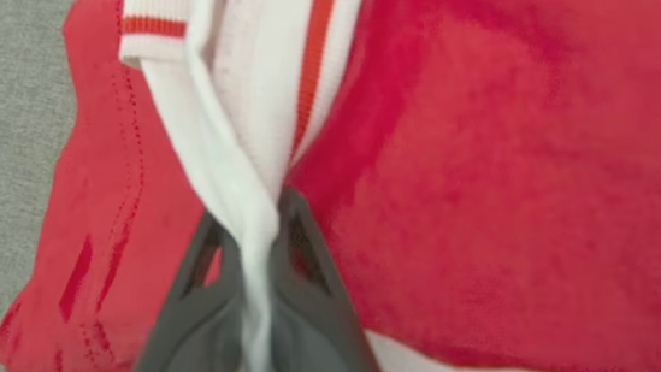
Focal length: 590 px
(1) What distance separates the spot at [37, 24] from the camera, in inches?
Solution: about 7.6 inches
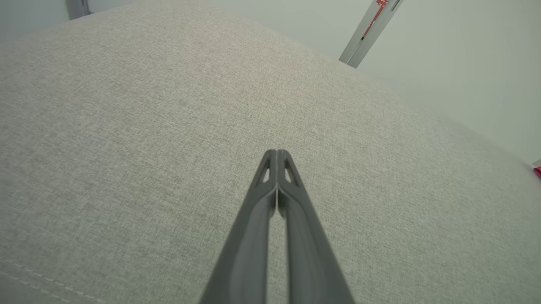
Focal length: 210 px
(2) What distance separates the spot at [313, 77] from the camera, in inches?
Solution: about 12.1 inches
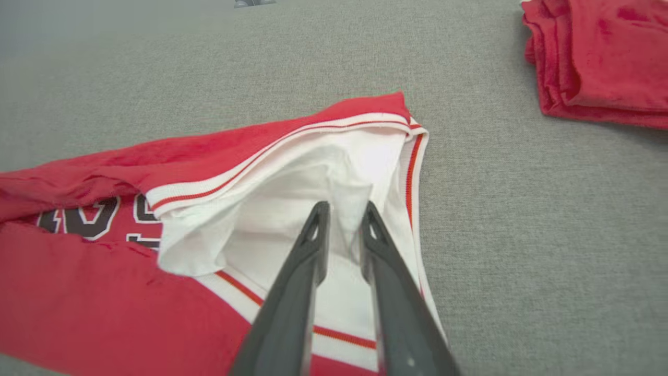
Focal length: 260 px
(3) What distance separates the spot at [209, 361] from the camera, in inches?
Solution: about 5.1 inches
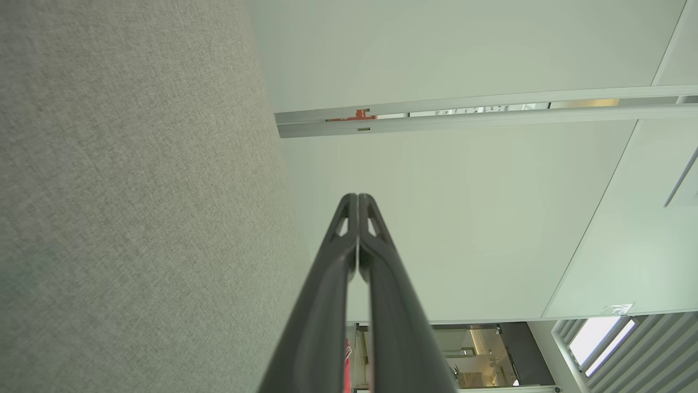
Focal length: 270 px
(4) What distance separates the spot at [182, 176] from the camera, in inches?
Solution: about 7.7 inches
